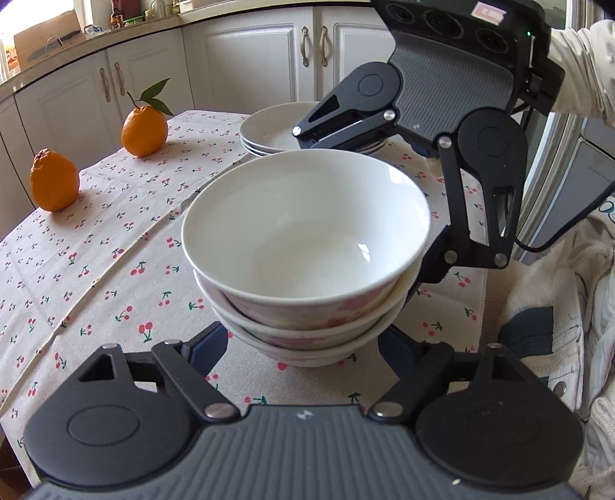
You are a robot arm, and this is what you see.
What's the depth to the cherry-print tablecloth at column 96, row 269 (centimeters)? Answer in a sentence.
Along the camera's viewing axis, the cherry-print tablecloth at column 96, row 269 is 22.3 centimetres out.
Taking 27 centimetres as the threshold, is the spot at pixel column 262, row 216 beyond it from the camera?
No.
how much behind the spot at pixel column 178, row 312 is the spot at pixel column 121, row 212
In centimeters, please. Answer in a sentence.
The spot at pixel column 121, row 212 is more remote from the camera than the spot at pixel column 178, row 312 by 9.1 centimetres.
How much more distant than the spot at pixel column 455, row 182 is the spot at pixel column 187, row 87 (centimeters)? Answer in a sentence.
Subtracting the depth of the spot at pixel column 455, row 182 from that of the spot at pixel column 187, row 87 gives 92.3 centimetres.
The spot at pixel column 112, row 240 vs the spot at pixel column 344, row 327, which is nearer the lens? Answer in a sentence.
Of the spot at pixel column 112, row 240 and the spot at pixel column 344, row 327, the lower depth value goes to the spot at pixel column 344, row 327.
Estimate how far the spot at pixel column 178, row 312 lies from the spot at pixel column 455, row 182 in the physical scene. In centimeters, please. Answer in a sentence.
The segment joining the spot at pixel column 455, row 182 and the spot at pixel column 178, row 312 has a length of 19.9 centimetres.
